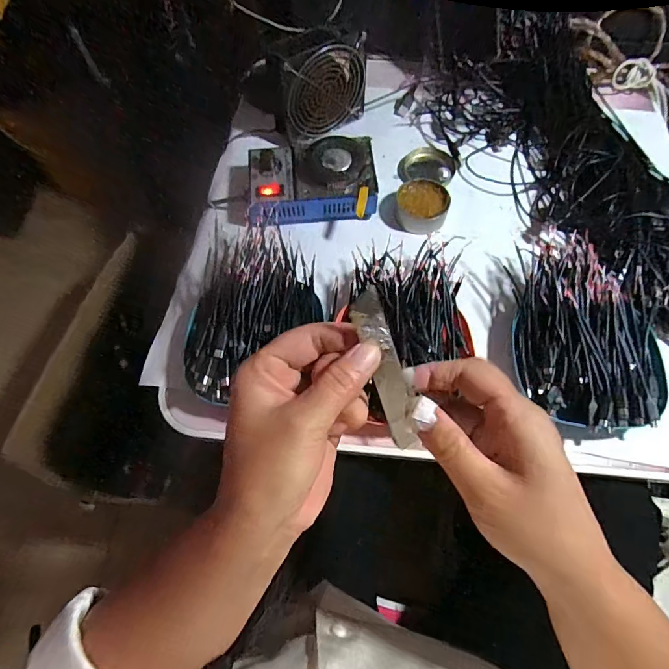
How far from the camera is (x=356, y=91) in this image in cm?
57.2

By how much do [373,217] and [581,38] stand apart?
1.287ft

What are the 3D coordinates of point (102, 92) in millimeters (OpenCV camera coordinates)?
(-390, -407, 738)

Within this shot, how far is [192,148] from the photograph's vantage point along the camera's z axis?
2.528 feet

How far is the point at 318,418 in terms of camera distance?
0.223m

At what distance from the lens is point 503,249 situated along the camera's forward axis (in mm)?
515

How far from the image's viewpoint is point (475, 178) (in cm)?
55.7

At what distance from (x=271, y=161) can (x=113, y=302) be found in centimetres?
45.1

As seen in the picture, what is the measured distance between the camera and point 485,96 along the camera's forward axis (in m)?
0.595

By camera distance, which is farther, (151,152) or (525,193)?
(151,152)

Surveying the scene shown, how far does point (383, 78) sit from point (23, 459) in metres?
0.799

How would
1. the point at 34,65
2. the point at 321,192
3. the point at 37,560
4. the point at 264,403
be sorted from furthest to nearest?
the point at 37,560
the point at 34,65
the point at 321,192
the point at 264,403

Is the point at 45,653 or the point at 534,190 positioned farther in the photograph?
the point at 534,190

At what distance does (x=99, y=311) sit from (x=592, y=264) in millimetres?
745

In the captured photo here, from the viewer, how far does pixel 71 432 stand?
78.6cm

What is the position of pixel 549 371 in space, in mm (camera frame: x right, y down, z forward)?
(202, 35, 412)

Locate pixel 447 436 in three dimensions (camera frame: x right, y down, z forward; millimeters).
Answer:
(59, 53, 230)

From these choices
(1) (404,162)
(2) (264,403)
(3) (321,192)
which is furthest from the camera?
(1) (404,162)

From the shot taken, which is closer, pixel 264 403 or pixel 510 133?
pixel 264 403

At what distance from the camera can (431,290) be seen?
1.409ft

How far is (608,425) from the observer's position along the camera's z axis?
387 millimetres

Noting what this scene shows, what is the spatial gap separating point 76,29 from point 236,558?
80.1cm

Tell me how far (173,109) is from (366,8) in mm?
348
